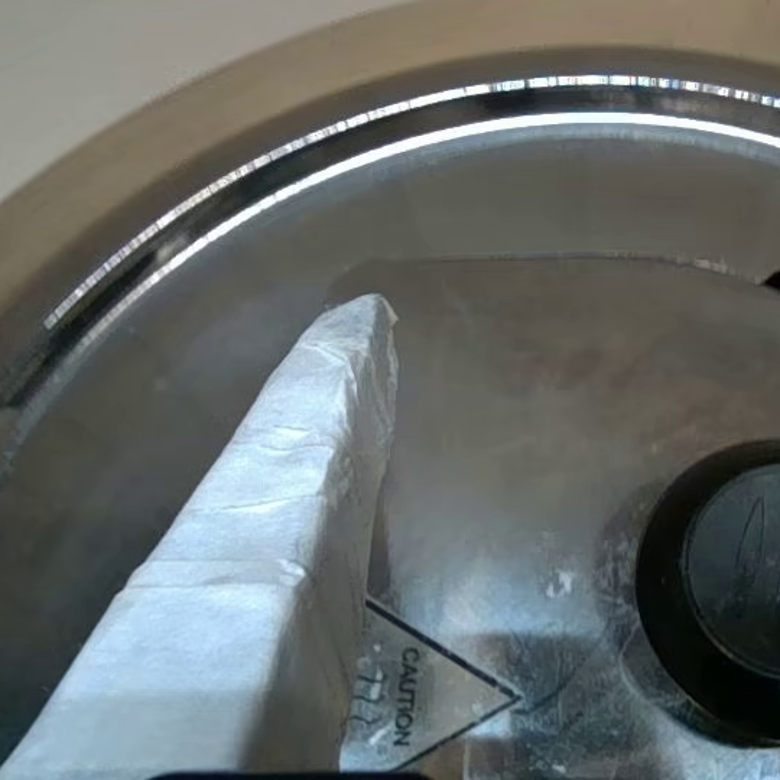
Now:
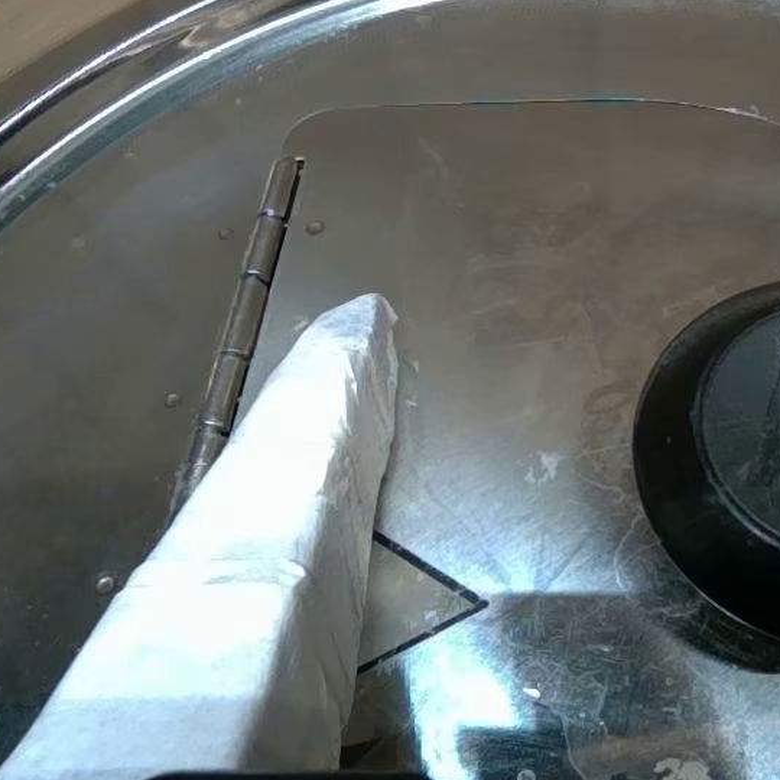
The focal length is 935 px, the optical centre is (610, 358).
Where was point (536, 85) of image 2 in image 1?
[545, 239]
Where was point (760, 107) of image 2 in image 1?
[728, 261]
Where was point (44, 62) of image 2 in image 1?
[128, 220]
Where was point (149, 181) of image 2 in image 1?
[223, 325]
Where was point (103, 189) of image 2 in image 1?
[185, 333]
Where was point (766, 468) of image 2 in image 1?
[737, 597]
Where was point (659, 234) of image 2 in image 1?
[650, 377]
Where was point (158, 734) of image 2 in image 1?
on the gripper
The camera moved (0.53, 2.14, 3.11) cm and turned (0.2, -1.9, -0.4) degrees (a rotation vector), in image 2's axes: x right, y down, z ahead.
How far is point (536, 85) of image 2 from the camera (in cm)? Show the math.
In image 1: (545, 239)
Lens distortion: small
Corrected for the turn = (545, 239) rotated by (-0.2, 1.9, 0.4) degrees = (577, 242)
Parallax in y = 242 - 85 = 157 px
Pixels from centre = 242 - 358 = -116 px
Depth = (focal length * move down - pixels from centre * move ahead) / parallax = (935 * 2.14 - (-116) * 3.11) / 157 = (2000.9 - (-360.76)) / 157 = 2361.66 / 157 = 15.0 cm
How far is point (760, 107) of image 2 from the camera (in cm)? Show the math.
In image 1: (728, 261)
Lens distortion: small
Corrected for the turn = (728, 261) rotated by (-0.2, 1.9, 0.4) degrees = (760, 265)
Parallax in y = 265 - 107 = 158 px
Pixels from centre = 265 - 358 = -93 px
Depth = (focal length * move down - pixels from centre * move ahead) / parallax = (935 * 2.14 - (-93) * 3.11) / 158 = (2000.9 - (-289.23)) / 158 = 2290.13 / 158 = 14.5 cm
